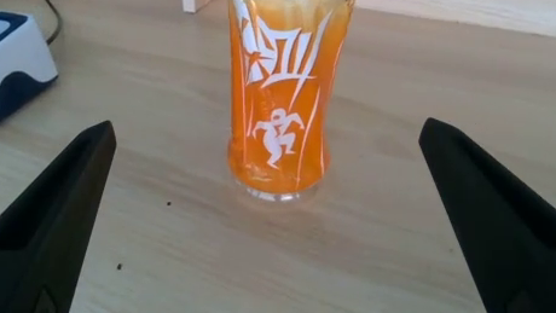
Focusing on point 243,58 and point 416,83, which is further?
point 416,83

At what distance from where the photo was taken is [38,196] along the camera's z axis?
0.273 feet

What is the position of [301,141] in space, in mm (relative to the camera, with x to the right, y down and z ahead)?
(13, -8, 231)

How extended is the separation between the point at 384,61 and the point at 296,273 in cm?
27.3

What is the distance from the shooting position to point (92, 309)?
209 mm

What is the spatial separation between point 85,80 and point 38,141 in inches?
3.78

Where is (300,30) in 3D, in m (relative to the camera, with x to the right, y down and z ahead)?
(0.010, -0.056, 0.180)

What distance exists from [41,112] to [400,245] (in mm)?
309

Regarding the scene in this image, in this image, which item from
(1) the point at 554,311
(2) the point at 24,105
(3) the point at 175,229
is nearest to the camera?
(1) the point at 554,311

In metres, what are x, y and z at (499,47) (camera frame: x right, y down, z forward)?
(0.239, -0.118, 0.452)

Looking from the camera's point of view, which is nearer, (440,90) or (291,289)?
(291,289)

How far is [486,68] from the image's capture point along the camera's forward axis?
16.50 inches

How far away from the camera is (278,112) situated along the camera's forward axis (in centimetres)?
21.4

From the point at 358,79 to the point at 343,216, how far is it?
0.177 metres

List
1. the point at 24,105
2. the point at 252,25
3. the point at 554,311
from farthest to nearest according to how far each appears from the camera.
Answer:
the point at 24,105 > the point at 252,25 > the point at 554,311

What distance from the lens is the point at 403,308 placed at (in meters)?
0.221

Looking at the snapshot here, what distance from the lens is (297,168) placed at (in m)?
0.242

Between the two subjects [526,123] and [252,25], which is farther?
[526,123]

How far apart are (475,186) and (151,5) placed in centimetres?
52.3

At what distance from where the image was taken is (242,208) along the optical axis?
0.872ft

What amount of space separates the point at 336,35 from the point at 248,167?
9.5cm

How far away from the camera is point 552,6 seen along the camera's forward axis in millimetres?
450

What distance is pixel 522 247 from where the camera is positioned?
0.082m
